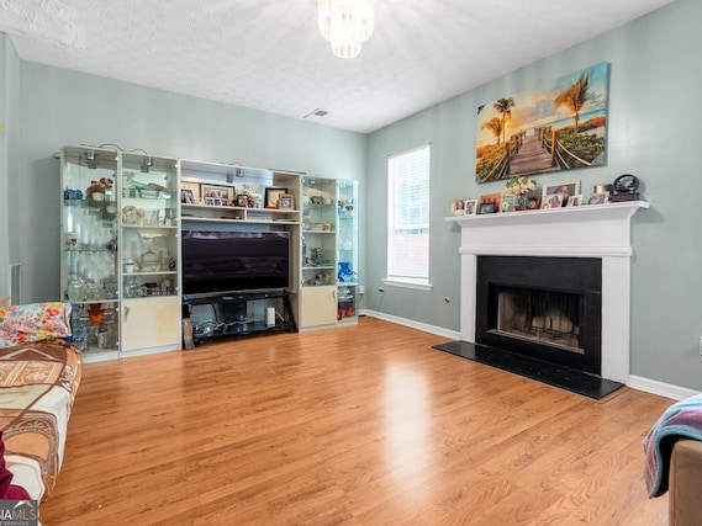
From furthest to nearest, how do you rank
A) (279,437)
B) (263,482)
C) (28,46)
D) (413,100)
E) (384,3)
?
(413,100) → (28,46) → (384,3) → (279,437) → (263,482)

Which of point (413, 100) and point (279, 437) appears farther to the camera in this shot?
point (413, 100)

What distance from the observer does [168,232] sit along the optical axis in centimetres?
407

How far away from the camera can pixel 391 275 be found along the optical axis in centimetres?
534

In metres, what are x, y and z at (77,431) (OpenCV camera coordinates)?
(-1.62, 1.00, 2.15)

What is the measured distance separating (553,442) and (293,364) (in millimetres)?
2173

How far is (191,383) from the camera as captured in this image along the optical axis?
2.91m

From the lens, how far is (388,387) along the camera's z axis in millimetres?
2826

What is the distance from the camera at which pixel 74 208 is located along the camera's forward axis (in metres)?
3.58

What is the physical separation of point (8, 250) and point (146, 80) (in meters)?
2.14

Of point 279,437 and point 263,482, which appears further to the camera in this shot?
point 279,437

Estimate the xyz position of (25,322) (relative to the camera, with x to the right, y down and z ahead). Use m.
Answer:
(-2.27, 0.41, 2.54)

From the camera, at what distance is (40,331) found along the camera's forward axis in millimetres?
2578

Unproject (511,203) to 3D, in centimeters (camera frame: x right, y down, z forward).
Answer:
(160, -59, 359)

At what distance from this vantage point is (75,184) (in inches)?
142

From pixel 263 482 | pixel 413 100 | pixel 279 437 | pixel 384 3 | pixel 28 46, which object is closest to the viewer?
pixel 263 482

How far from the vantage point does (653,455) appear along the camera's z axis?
94cm

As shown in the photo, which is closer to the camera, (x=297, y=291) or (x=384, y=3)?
(x=384, y=3)

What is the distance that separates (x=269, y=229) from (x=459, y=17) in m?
3.16

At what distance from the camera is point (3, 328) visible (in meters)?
2.50

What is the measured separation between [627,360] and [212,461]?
3.07m

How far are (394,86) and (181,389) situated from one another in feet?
11.9

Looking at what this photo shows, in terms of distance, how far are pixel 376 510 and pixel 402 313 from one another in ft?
11.9
